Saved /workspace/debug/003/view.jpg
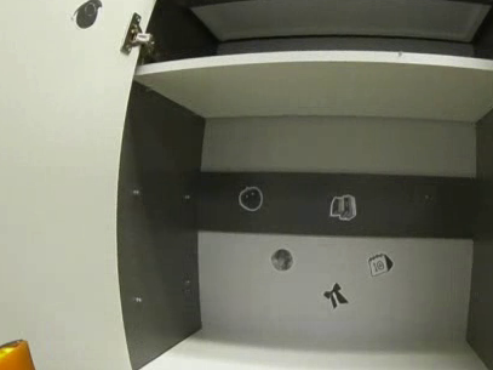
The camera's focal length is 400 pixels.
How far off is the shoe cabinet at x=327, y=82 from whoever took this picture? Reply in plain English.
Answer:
49.4 cm or so.
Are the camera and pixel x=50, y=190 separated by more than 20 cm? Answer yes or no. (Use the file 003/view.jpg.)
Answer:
yes
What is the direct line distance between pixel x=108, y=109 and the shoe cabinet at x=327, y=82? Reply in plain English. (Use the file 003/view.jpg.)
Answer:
Estimated: 28.1 cm.
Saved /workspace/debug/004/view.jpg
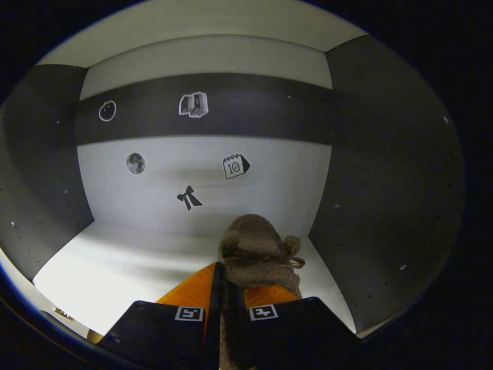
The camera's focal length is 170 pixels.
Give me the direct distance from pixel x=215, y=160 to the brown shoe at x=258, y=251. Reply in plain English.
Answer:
17.5 cm
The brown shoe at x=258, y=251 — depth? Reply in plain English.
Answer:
Roughly 12.3 cm from the viewpoint.
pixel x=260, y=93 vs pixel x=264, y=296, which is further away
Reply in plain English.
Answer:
Pixel x=260, y=93, it's more distant.
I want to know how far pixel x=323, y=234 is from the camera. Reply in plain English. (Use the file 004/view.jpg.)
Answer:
Around 26.2 cm.
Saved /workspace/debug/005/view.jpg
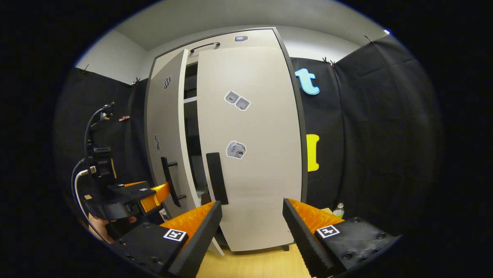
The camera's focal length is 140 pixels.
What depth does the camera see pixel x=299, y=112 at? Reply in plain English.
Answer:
33.3 cm.
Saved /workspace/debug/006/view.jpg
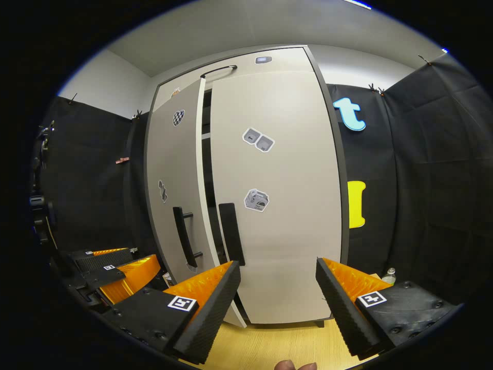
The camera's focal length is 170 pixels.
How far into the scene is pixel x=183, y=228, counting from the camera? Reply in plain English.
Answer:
Its depth is about 30.9 cm.
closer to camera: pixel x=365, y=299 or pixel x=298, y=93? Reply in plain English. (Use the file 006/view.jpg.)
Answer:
pixel x=365, y=299
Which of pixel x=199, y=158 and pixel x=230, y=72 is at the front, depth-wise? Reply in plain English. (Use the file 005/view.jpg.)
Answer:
Pixel x=230, y=72, I think.
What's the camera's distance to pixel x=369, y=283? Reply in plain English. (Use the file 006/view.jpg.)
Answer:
Maybe 6.5 cm.
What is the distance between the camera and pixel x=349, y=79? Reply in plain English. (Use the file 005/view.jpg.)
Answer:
I'd say 75.4 cm.
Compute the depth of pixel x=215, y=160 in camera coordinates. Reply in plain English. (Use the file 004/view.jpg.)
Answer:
Depth: 25.0 cm.
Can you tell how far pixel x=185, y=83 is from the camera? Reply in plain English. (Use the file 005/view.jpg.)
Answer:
It's about 54.6 cm away.
